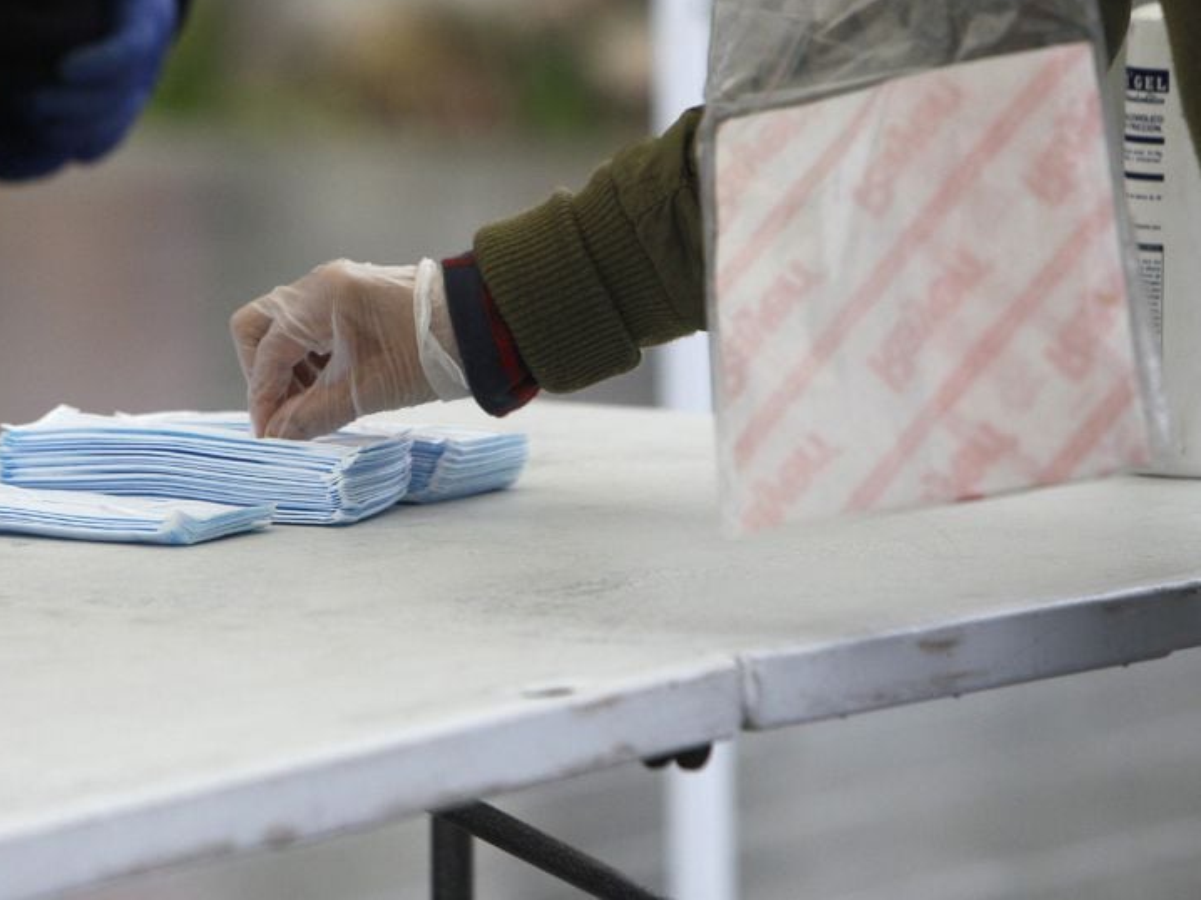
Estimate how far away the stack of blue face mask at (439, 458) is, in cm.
356.9
